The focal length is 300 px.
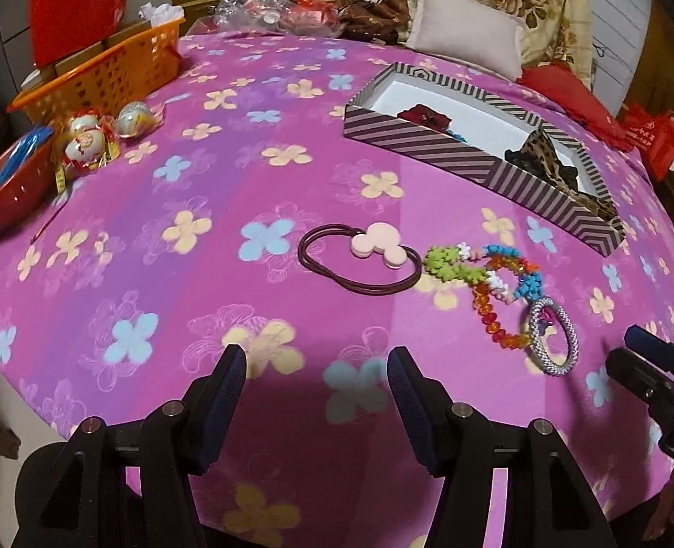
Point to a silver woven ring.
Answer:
[554, 338]

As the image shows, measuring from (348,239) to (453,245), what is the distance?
0.256 feet

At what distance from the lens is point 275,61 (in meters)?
0.430

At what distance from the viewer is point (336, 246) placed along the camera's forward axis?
0.195m

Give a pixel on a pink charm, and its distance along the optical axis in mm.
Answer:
(381, 239), 194 mm

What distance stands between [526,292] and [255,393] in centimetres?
19.0

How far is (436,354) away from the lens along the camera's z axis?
15.8cm

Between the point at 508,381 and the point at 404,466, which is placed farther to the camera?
the point at 508,381

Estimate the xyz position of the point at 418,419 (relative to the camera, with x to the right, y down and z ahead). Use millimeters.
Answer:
(25, 44, 80)

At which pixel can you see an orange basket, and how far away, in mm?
[109, 72], 236 mm

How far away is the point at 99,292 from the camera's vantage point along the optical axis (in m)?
0.158

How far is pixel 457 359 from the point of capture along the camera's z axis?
157 millimetres

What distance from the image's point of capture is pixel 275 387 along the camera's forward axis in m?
0.140

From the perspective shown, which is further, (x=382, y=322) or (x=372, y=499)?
(x=382, y=322)

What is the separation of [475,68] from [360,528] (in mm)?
1058

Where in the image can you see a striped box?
[463, 158]

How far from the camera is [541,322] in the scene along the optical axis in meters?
0.167

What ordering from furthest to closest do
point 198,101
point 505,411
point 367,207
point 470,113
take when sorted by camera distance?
point 470,113, point 198,101, point 367,207, point 505,411

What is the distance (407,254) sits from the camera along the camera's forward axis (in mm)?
196

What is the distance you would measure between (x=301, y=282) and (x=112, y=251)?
0.497ft

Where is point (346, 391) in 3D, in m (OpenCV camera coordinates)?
(0.006, 0.060, 0.143)
